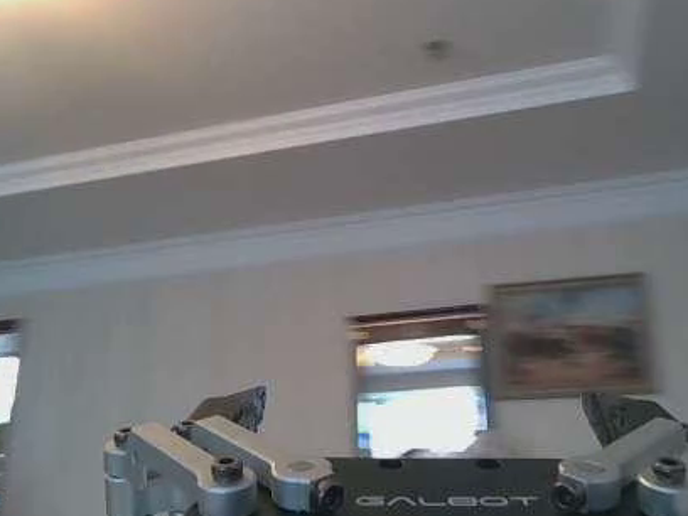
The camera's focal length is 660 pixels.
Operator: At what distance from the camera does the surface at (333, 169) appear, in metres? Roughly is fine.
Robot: 3.30m
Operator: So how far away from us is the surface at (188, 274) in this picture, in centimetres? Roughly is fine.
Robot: 426cm
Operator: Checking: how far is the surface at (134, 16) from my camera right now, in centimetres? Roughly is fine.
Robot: 240cm
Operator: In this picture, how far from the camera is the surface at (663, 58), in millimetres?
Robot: 2388mm
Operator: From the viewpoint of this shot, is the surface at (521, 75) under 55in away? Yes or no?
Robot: no
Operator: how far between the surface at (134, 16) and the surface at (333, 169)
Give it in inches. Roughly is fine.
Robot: 48in
